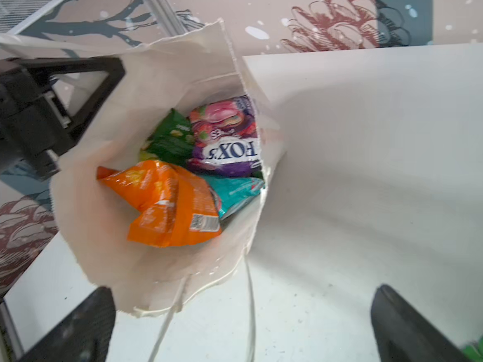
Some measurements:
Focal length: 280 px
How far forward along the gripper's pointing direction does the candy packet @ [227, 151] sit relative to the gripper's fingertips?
Roughly 26.9 cm ahead of the tips.
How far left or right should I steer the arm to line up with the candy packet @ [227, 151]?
2.4 cm to the left to line up with the candy packet @ [227, 151].
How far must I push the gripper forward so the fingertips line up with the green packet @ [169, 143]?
Estimated 28.2 cm.
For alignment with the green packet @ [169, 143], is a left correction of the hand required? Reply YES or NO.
YES
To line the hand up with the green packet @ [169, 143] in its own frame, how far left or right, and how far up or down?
The sideways and vertical offset from the gripper's axis to the green packet @ [169, 143] is 10.5 cm to the left and 8.7 cm down.
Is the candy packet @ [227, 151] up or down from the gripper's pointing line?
In the gripper's own frame, pointing straight at the candy packet @ [227, 151] requires the gripper to move down.
